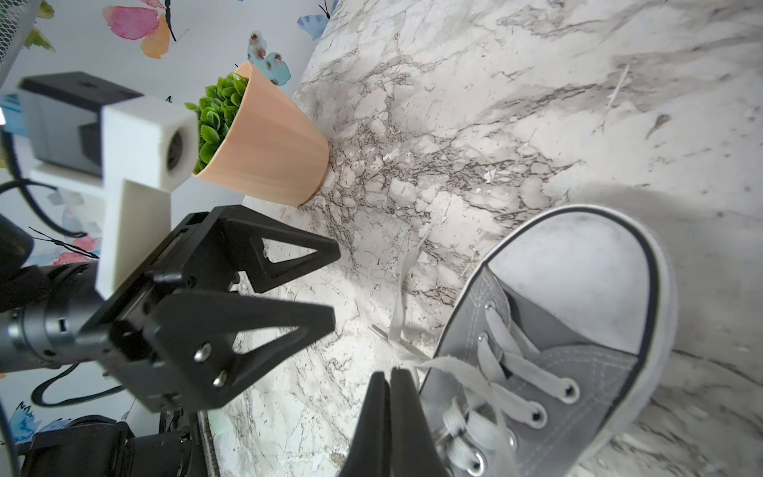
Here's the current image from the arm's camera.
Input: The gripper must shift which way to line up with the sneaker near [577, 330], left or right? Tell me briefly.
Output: Horizontally, the sneaker near [577, 330] is offset from the gripper to the right.
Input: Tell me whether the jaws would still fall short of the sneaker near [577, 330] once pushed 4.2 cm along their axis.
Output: no
